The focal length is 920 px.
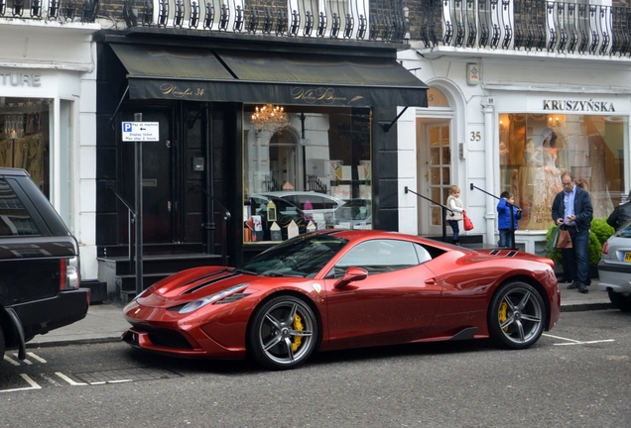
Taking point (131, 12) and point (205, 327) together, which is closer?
point (205, 327)

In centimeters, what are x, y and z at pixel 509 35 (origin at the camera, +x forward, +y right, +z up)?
(1695, 358, 330)

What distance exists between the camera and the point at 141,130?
1184cm

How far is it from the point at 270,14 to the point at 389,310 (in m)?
7.68

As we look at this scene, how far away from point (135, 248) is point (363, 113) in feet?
16.7

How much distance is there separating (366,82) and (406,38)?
207 cm

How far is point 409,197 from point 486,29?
11.1ft

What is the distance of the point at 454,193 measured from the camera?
1658 cm

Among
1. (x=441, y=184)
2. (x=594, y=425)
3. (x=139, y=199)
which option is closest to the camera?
(x=594, y=425)

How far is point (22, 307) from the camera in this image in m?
7.70

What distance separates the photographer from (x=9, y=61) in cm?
1349

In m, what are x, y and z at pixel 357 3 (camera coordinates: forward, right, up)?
(15.95, 0.73, 3.66)

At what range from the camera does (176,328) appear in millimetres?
8242

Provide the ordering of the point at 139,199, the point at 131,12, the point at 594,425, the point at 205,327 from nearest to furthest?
1. the point at 594,425
2. the point at 205,327
3. the point at 139,199
4. the point at 131,12

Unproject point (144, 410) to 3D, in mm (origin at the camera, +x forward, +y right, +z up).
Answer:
(7000, -1303, -1499)

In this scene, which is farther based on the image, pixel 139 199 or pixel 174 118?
pixel 174 118

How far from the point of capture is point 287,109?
1572 cm

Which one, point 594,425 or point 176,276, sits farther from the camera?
point 176,276

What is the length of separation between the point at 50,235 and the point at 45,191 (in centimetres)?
642

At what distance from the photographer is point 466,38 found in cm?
1666

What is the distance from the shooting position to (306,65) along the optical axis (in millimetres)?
15234

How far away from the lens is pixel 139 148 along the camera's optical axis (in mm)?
12023

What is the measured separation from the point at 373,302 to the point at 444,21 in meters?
8.88
